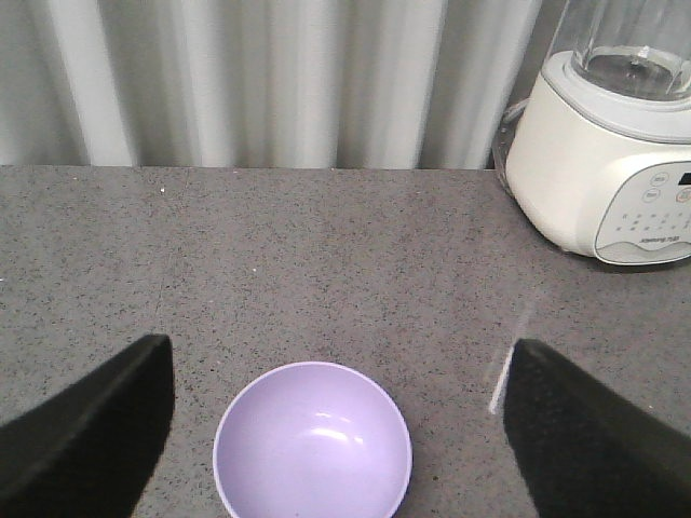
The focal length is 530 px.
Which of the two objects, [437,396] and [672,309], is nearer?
[437,396]

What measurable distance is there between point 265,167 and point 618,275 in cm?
45.7

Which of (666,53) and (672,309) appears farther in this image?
(672,309)

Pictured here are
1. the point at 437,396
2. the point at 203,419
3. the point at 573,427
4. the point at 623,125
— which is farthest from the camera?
the point at 623,125

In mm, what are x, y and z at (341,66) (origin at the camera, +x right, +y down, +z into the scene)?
(-4, -216, 656)

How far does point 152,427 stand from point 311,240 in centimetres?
50.8

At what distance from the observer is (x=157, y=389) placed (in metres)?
0.11

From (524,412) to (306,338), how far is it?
405 millimetres

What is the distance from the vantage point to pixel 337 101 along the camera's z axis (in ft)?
2.23

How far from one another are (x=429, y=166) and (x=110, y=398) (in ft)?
2.34

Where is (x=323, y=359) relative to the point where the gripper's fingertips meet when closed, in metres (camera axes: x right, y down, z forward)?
(-0.020, 0.076, 0.369)

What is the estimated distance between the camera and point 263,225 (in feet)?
2.06

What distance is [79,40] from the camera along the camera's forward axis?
1.948 ft

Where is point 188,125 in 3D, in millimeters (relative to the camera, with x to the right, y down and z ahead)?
(-202, -152, 696)

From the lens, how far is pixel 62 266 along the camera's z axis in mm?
559

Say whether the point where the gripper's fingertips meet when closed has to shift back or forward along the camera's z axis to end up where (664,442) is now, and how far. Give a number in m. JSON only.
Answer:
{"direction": "back", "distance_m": 0.042}

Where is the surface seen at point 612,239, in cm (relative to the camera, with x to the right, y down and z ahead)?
(27.6, -0.5, 55.8)

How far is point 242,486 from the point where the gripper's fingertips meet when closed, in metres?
0.28

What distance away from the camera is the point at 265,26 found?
624 mm

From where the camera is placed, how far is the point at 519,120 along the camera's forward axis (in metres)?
0.67

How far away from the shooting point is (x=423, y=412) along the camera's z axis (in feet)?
1.50

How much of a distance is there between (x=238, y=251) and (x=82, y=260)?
0.16 meters

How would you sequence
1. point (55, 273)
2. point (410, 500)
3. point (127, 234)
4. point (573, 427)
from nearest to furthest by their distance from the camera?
point (573, 427), point (410, 500), point (55, 273), point (127, 234)

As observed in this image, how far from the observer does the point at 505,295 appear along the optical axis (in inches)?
22.45

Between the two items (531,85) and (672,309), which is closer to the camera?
(672,309)

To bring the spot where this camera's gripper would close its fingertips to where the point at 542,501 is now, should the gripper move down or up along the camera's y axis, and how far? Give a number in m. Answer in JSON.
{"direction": "down", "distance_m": 0.020}

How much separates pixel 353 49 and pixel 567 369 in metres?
0.61
